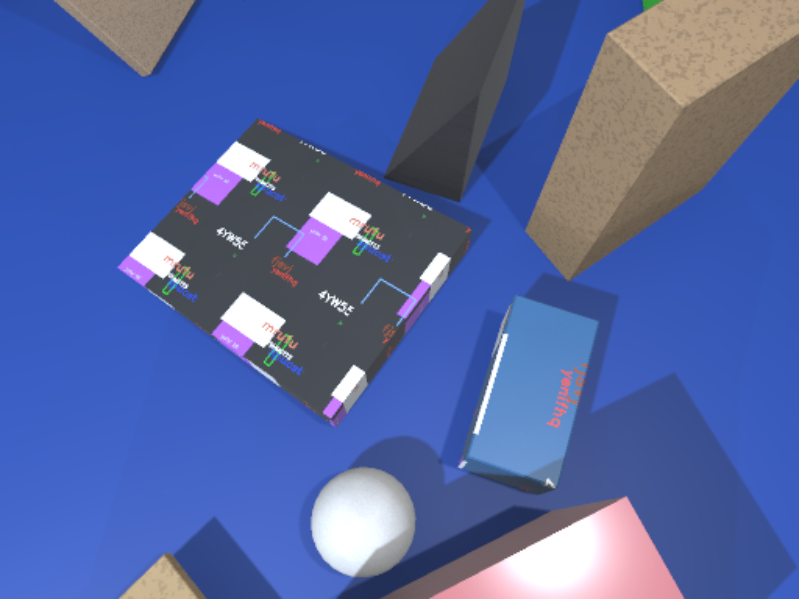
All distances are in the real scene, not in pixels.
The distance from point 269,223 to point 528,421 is 0.176 m.
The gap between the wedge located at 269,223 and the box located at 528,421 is 0.039 m.
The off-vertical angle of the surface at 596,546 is 90°.
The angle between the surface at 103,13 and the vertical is 36°.
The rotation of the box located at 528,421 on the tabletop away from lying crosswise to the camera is 71°.
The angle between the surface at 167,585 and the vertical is 80°.
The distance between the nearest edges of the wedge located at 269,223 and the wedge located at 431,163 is 0.011 m.
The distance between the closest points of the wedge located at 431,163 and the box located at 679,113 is 0.041 m.
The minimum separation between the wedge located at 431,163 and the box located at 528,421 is 0.076 m.
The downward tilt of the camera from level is 70°.
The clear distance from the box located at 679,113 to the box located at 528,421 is 0.034 m.
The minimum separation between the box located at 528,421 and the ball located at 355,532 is 0.029 m.
